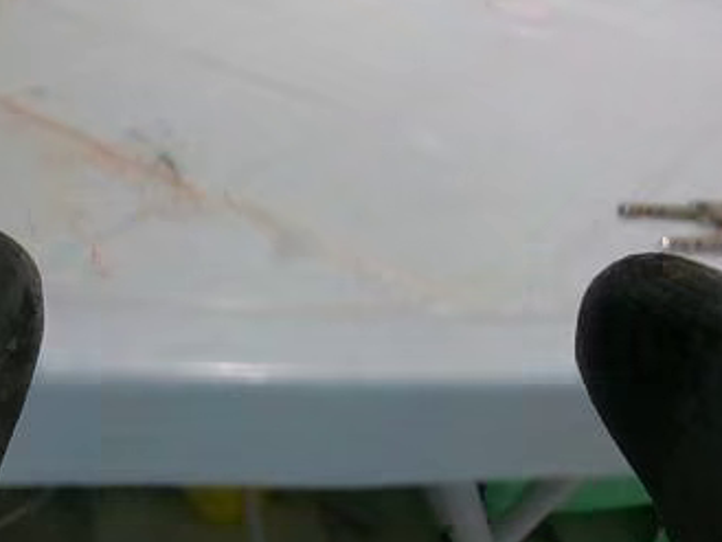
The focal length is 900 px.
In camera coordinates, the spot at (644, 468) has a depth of 9.7 cm.
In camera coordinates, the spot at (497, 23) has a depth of 61.4 cm.
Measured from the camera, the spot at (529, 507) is 68.1 cm away.
